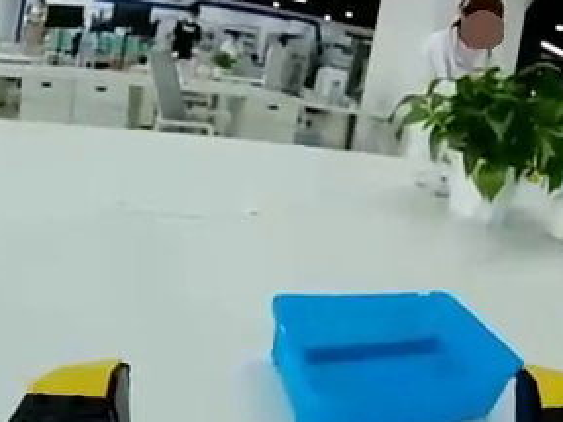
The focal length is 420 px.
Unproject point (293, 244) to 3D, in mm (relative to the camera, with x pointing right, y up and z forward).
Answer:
(16, -45, 552)

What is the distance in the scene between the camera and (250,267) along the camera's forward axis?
47.1 centimetres

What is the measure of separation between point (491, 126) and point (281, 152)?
57.3 centimetres

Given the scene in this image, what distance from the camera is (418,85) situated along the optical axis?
2722mm

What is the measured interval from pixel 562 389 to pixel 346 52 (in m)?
5.031

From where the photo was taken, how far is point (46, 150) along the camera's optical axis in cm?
75.5

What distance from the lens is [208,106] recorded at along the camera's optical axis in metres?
2.844

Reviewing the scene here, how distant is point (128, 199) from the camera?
605mm

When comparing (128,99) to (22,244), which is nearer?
(22,244)

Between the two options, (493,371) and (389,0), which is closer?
(493,371)

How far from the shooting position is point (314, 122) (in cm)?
376.3

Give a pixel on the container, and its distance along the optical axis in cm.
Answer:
(393,362), 33.5 cm

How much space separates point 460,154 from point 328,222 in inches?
12.92

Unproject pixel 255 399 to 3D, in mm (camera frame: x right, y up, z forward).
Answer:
(-21, -138, 281)

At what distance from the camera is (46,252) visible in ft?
1.346

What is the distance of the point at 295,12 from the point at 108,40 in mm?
2389

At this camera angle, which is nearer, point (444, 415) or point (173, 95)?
point (444, 415)

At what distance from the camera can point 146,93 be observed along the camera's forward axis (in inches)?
103.46
